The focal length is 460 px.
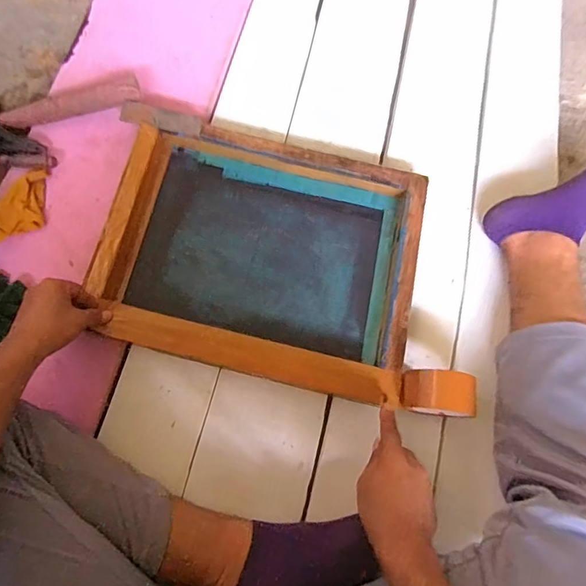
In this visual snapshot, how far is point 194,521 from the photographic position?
0.545 m

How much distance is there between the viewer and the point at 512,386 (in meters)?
0.633

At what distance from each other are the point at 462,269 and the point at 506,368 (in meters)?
0.159

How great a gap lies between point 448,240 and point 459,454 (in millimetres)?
314

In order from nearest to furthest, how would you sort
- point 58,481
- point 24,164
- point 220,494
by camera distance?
1. point 58,481
2. point 220,494
3. point 24,164

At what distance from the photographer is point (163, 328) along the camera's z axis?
0.639 metres

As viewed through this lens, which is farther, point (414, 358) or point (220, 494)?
point (414, 358)

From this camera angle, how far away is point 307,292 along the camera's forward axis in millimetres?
703

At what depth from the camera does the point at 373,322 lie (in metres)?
0.694

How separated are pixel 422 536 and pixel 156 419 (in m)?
0.349

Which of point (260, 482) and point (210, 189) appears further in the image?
point (210, 189)

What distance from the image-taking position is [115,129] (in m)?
0.691

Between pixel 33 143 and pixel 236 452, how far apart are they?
0.562 meters

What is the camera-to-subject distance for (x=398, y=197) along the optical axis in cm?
72.1

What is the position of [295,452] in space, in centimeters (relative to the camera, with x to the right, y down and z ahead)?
(0.1, 21.4, 63.3)

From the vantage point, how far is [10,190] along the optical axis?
65.3 cm

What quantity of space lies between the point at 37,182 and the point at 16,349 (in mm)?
315

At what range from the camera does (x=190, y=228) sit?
0.698 meters

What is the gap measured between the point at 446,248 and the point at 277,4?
0.530m

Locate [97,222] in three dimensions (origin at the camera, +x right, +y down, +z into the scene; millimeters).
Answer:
(-297, -107, 676)

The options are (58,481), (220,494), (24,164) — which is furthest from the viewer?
(24,164)

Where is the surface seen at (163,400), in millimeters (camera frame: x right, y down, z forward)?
(-179, 148, 627)

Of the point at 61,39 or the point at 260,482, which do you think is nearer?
the point at 260,482
